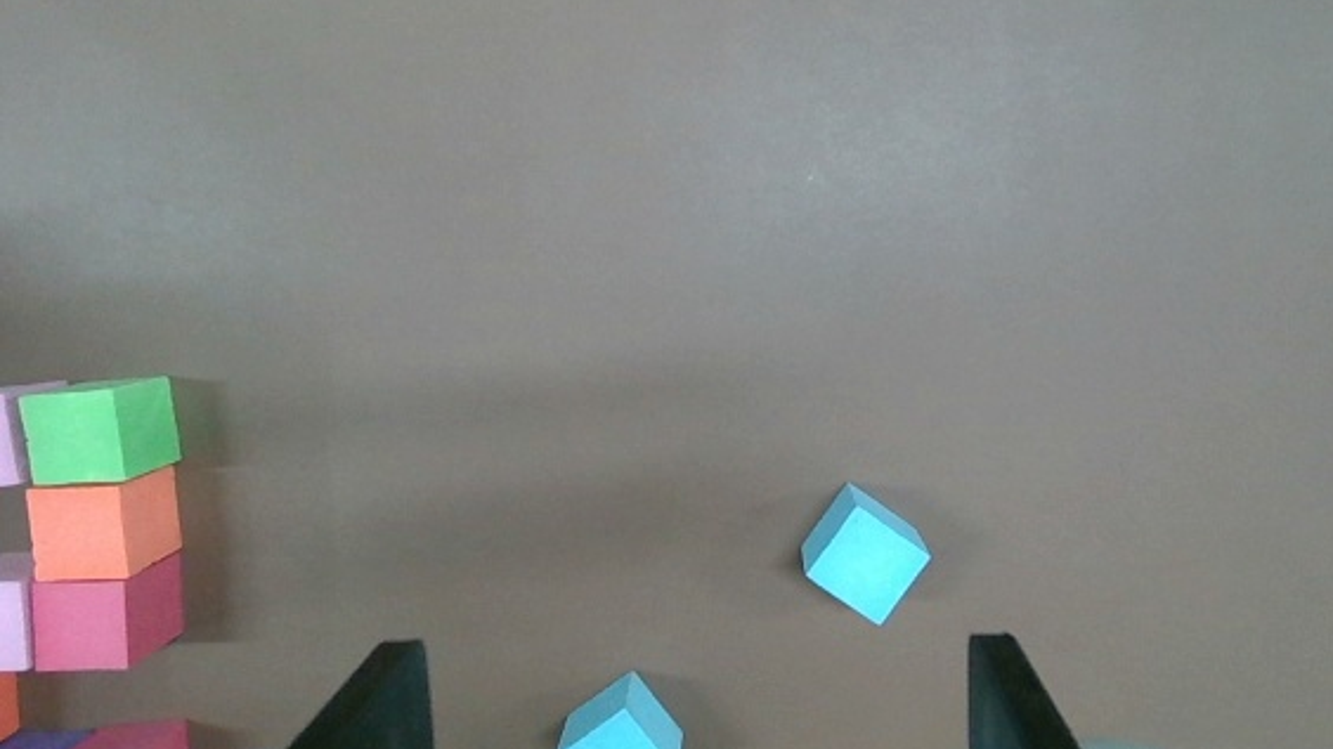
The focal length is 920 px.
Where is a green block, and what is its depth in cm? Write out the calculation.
Position in the image: (90, 431)
Edges: (93, 384), (108, 479)
Apparent size = √((108 − 93)² + (479 − 384)²) = 96 px
Real size ≈ 6.2 cm
Distance from the camera = focal length × real size / apparent size = 920 × 6.2 / 96 = 59.4 cm
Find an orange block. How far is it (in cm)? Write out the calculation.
Position in the image: (90, 530)
Edges: (100, 484), (111, 578)
Apparent size = √((111 − 100)² + (578 − 484)²) = 95 px
Real size ≈ 6.2 cm
Distance from the camera = focal length × real size / apparent size = 920 × 6.2 / 95 = 60.0 cm
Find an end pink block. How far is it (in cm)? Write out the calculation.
Position in the image: (90, 624)
Edges: (101, 583), (119, 668)
Apparent size = √((119 − 101)² + (668 − 583)²) = 87 px
Real size ≈ 5.7 cm
Distance from the camera = focal length × real size / apparent size = 920 × 5.7 / 87 = 60.3 cm
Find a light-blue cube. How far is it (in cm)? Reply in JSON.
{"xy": [622, 743], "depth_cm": 60.4}
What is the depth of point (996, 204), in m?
0.63
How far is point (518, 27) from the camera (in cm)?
61.7
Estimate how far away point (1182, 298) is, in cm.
64.3
